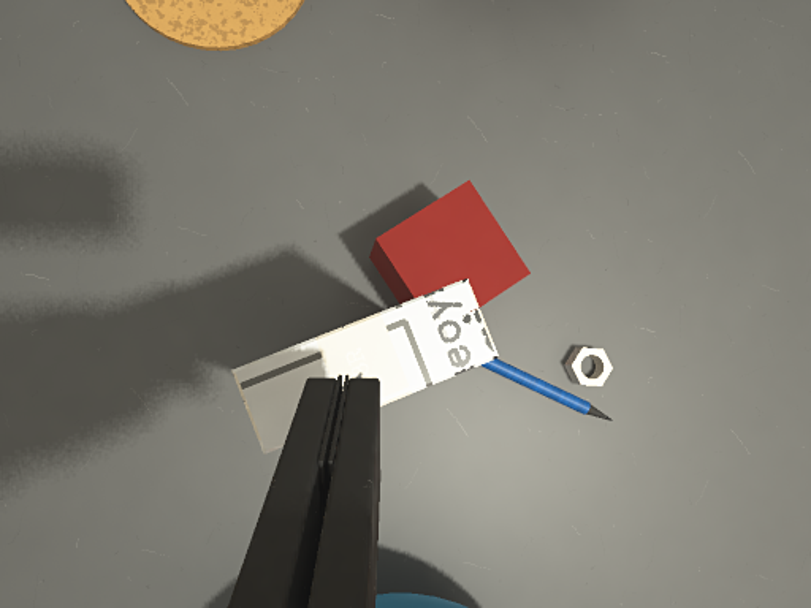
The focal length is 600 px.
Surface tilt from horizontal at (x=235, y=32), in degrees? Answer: 0°
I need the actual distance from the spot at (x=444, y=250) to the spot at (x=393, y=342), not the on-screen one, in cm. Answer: 12.5 centimetres
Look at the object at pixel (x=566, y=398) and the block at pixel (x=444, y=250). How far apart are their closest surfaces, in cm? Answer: 0.7 centimetres
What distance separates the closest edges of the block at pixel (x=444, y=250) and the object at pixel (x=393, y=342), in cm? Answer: 0.4 centimetres
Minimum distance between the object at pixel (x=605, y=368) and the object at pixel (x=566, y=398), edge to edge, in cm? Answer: 0.6 centimetres
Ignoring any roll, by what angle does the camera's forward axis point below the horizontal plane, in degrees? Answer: 82°
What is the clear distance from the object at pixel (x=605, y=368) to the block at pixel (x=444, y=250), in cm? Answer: 5.2 centimetres
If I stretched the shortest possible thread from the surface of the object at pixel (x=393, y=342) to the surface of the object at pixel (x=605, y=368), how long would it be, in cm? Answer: 8.1 centimetres
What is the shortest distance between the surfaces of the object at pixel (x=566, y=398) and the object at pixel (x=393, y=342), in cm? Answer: 1.6 centimetres
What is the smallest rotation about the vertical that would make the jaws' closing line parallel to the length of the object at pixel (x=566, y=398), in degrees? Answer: 25°
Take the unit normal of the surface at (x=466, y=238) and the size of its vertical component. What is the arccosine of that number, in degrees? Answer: 0°
